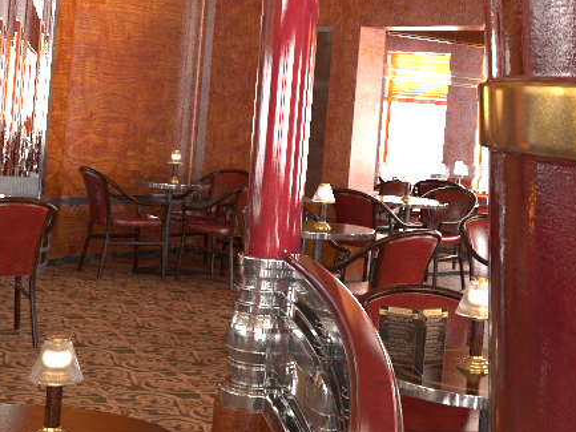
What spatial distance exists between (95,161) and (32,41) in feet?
3.78

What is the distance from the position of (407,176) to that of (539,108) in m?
8.93

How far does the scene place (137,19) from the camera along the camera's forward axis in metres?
9.97

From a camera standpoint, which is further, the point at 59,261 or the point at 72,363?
the point at 59,261

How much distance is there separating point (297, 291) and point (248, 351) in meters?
0.40

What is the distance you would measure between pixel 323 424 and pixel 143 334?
3698mm

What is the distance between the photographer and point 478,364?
10.7ft

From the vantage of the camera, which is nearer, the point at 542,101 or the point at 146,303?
the point at 542,101

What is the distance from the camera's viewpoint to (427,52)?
9.86 meters

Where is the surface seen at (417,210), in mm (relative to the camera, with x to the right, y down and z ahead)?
(1095, -44, 10002)

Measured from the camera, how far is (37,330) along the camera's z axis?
6.57m

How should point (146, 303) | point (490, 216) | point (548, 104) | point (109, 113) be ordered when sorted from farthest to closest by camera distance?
point (109, 113)
point (146, 303)
point (490, 216)
point (548, 104)

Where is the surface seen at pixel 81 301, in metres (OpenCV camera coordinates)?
(-1.34, 0.55, 8.04)

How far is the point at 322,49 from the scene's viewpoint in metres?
9.60

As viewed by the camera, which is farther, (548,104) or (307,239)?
(307,239)

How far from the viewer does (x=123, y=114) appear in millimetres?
9981

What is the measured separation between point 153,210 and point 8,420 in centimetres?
735

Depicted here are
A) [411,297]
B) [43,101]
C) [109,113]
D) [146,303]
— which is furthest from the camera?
[109,113]

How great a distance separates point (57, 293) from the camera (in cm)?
829

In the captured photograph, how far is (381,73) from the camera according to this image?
936 cm

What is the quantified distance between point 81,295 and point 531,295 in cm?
806

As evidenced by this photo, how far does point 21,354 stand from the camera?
6.40 metres

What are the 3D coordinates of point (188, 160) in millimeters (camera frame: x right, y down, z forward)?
(-883, -505, 10686)
